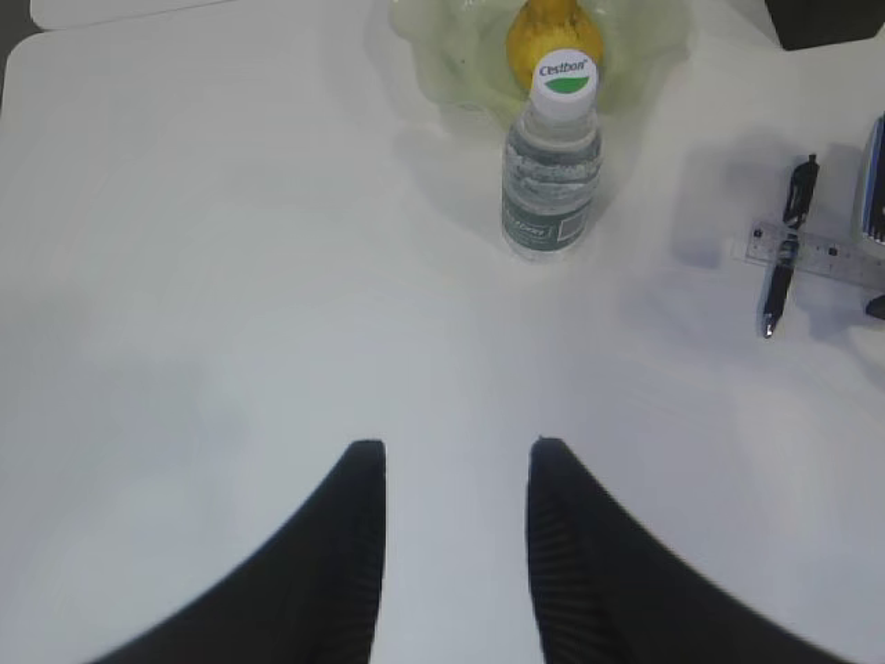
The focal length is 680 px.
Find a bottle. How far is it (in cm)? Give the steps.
Location: (555, 141)
Endpoints: (504, 155), (600, 155)
Apparent size = 600 − 504 = 96 px
Physical size ≈ 5.4 cm
Depth = focal length × physical size / apparent size = 680 × 5.4 / 96 = 38.3 cm
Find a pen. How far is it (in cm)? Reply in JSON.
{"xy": [804, 180], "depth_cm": 48.4}
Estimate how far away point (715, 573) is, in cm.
41.4
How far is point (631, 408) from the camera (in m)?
0.45
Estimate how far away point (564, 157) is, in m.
0.37
